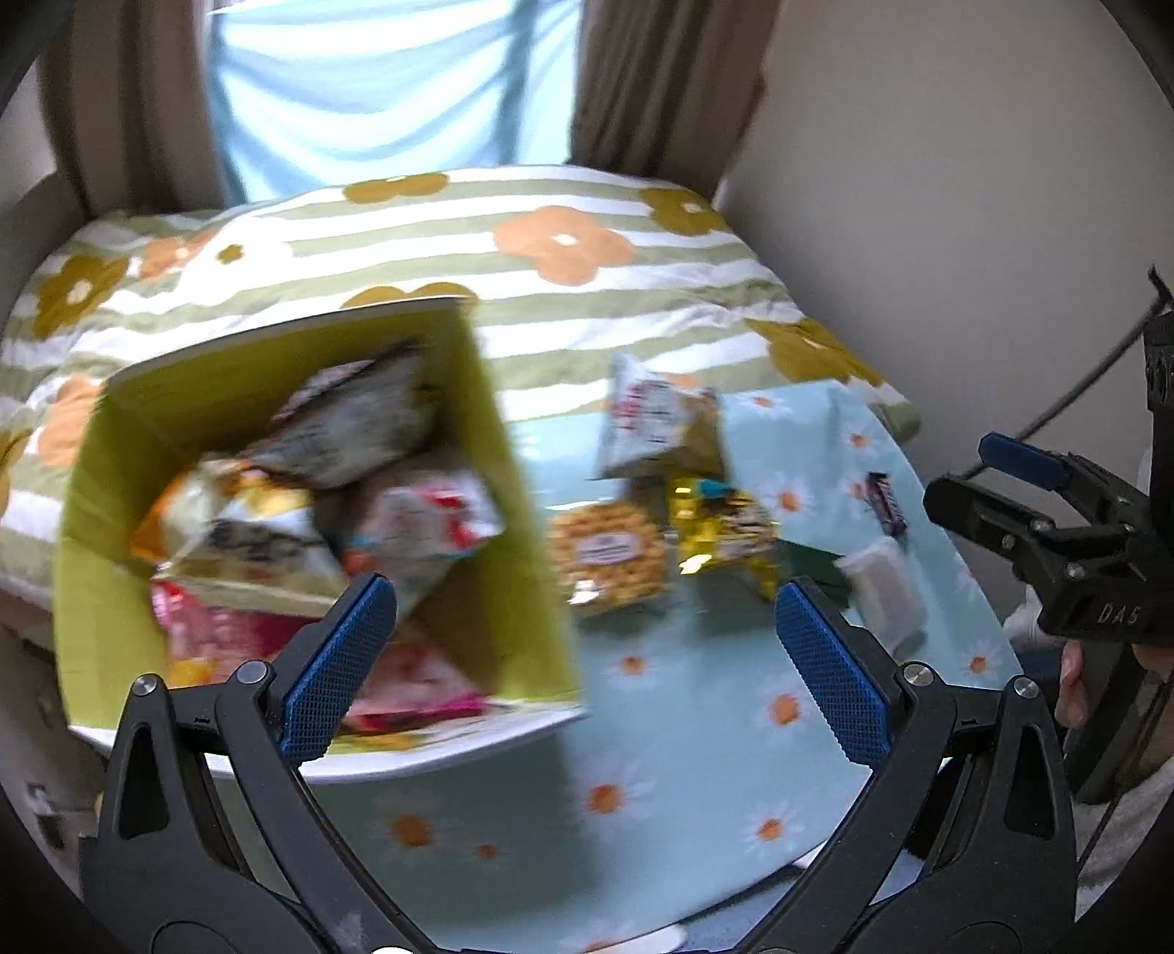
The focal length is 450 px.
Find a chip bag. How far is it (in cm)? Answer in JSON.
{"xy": [662, 428], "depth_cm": 34.2}
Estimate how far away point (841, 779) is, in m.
0.262
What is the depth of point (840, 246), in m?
0.875
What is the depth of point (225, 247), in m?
0.684
